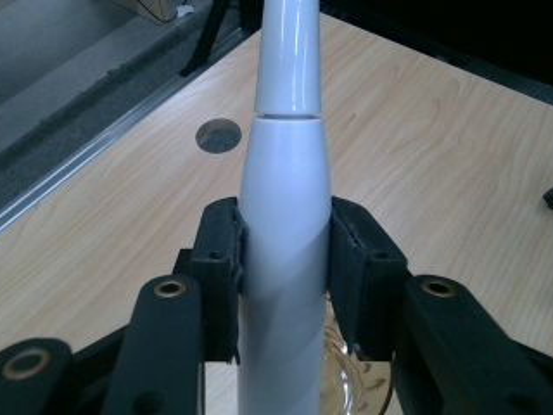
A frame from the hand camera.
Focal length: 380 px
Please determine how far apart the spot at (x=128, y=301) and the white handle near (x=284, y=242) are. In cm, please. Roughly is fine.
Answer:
26 centimetres
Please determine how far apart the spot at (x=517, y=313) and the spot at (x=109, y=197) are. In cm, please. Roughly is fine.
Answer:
37 centimetres
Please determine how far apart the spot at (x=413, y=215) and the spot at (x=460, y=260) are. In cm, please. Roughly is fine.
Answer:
5 centimetres
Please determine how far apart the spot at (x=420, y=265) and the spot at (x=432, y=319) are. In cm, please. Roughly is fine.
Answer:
28 centimetres
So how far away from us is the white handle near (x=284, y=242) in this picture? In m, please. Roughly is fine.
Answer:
0.09 metres
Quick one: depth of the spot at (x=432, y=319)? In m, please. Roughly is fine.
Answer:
0.07 metres
